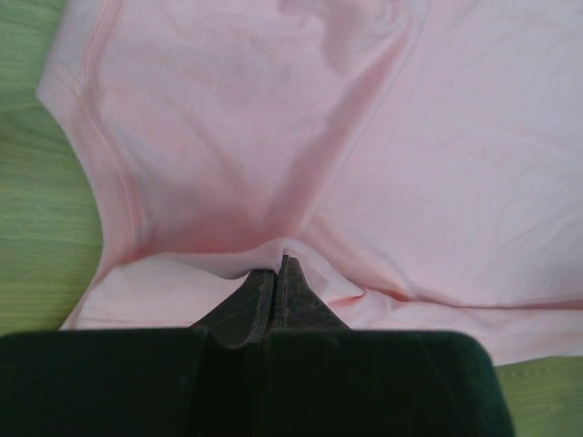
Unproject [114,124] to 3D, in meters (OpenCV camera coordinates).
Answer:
(-0.096, -0.053, 0.188)

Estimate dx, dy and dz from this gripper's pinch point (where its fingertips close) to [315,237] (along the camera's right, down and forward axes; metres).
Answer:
(0.021, -0.006, 0.108)

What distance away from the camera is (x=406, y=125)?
0.815ft

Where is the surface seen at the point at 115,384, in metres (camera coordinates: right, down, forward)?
(-0.015, 0.014, 0.030)

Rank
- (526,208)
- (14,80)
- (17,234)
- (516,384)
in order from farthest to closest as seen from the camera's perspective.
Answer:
(516,384) > (526,208) > (17,234) > (14,80)

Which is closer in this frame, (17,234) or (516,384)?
(17,234)

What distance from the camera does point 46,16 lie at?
163 mm

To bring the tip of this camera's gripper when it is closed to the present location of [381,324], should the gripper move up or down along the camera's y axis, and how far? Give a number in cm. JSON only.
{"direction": "down", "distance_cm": 7.1}

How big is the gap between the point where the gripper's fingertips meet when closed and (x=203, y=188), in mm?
92

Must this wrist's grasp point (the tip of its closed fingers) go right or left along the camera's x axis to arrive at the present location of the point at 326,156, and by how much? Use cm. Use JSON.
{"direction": "right", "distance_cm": 2.7}

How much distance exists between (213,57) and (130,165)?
75 millimetres

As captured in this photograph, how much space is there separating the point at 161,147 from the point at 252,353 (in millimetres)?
181

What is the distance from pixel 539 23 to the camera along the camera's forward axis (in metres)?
0.254

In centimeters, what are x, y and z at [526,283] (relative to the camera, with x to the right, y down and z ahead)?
(23.9, 6.2, 36.3)

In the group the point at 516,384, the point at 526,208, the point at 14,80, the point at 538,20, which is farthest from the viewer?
the point at 516,384

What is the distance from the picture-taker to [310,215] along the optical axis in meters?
0.249

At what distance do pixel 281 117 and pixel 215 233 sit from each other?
3.31 inches

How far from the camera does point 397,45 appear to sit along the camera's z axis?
0.225 m

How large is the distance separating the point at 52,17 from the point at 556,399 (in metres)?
0.660

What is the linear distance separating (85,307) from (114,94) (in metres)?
0.126

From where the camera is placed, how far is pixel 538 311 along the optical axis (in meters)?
0.384

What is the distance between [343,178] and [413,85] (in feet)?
0.255

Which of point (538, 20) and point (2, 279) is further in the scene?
point (538, 20)

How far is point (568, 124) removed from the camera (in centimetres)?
30.1

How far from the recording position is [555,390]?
47.2 cm

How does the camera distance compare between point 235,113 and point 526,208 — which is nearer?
point 235,113

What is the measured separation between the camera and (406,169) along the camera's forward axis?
0.861 ft
